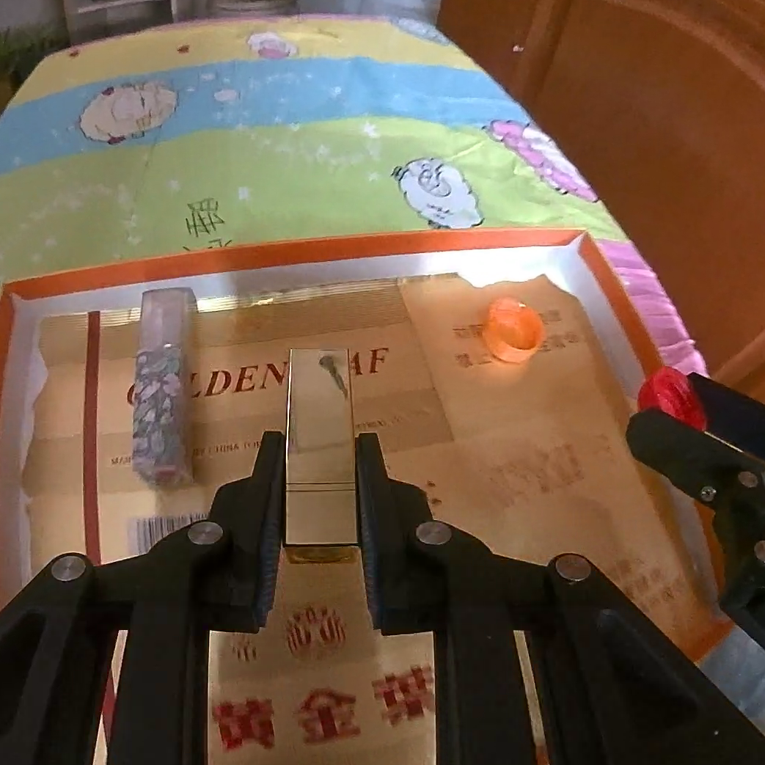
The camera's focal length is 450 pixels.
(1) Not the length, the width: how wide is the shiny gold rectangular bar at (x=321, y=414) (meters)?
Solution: It measures about 0.017 m.
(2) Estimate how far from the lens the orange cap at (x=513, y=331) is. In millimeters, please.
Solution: About 203 mm.
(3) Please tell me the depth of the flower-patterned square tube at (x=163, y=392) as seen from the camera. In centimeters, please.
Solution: The flower-patterned square tube at (x=163, y=392) sits about 16.1 cm away.
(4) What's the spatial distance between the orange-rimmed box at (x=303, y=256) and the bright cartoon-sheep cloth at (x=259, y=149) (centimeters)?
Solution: Roughly 12.6 cm.
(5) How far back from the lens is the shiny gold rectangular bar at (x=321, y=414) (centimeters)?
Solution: Estimated at 11.6 cm.
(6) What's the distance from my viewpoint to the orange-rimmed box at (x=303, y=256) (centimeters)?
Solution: Looks like 19.8 cm.
